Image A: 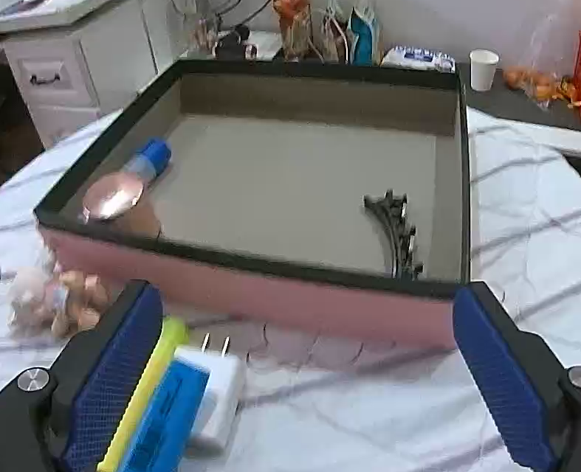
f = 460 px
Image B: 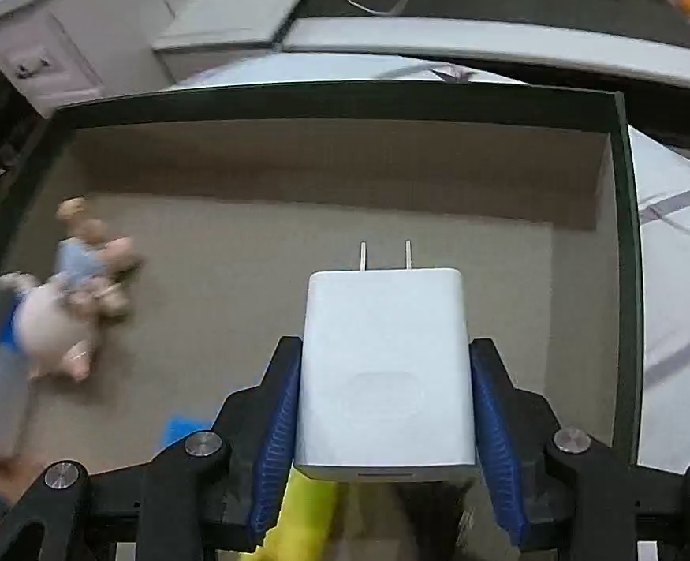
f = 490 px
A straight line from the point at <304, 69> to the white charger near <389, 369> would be 8.4 inches long.
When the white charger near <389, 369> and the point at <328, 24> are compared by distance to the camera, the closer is the white charger near <389, 369>.
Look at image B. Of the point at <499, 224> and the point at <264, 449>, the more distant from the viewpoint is the point at <499, 224>.
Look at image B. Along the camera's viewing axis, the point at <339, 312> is 4.6 inches out.
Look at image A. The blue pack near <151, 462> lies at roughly 7.6 inches from the camera.
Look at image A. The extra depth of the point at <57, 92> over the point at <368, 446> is 30.9 inches.
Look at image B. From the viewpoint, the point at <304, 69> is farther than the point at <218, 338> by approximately 2.5 inches.
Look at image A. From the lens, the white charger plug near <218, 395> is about 8.9 inches away.
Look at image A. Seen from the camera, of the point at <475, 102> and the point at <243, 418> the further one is the point at <475, 102>.
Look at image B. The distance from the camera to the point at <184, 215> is 9.2 inches.
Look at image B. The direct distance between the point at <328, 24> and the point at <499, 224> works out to 29.3 inches.
